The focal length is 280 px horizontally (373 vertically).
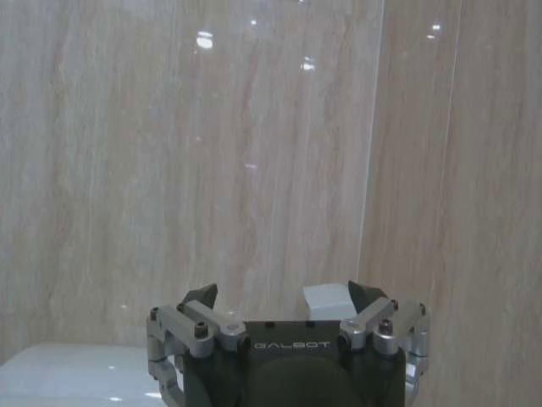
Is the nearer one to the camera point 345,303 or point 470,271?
point 470,271

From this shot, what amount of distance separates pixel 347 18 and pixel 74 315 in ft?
2.646

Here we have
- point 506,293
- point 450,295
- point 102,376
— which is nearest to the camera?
point 506,293

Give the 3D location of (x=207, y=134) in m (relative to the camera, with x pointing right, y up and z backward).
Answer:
(-0.150, 0.124, -0.619)

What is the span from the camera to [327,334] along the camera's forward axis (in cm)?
13.9

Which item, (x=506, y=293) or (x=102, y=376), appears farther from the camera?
(x=102, y=376)

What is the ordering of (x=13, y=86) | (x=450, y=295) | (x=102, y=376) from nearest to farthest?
(x=450, y=295) → (x=102, y=376) → (x=13, y=86)

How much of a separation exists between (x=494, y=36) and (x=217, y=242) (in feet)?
1.815

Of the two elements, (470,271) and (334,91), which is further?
(334,91)

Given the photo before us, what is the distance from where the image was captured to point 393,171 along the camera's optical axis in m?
0.560

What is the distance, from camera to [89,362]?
0.505m

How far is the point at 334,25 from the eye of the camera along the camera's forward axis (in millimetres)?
639

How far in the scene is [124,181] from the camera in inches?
23.86

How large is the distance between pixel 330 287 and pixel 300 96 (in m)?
0.334

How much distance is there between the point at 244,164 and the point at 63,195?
1.304ft

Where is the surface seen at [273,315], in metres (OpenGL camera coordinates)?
(-0.001, -0.192, -0.651)

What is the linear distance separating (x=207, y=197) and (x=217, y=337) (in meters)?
0.510

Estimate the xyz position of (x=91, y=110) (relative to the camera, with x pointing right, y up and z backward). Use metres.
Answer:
(-0.397, 0.157, -0.591)

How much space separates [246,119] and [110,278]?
0.408 m

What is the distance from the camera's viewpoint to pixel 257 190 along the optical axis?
638 millimetres

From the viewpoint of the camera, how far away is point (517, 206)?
0.305 metres

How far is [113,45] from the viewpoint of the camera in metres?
0.588

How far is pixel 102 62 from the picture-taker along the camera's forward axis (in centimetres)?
58.8
